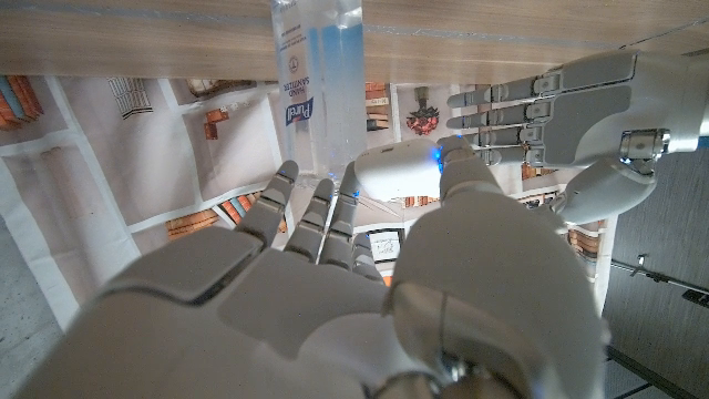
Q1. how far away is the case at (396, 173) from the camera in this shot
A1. about 14.1cm

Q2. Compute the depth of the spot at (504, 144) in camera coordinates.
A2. about 26.8cm

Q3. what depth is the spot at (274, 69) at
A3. about 48.0cm

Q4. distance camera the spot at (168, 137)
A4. about 54.0cm

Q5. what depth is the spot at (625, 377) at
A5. about 159.7cm

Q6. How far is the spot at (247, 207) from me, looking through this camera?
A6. about 62.1cm

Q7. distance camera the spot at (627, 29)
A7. about 39.3cm

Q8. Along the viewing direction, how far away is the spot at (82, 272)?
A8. about 55.4cm

